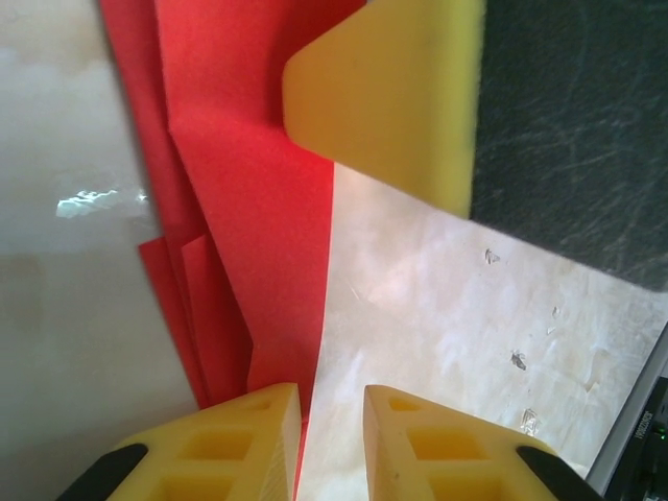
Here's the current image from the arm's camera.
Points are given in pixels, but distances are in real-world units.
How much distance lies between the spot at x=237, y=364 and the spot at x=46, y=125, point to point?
5.4 centimetres

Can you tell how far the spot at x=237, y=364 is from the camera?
8.6 centimetres

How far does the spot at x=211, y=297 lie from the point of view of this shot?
8.0 centimetres

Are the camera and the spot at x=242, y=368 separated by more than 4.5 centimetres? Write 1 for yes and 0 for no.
1

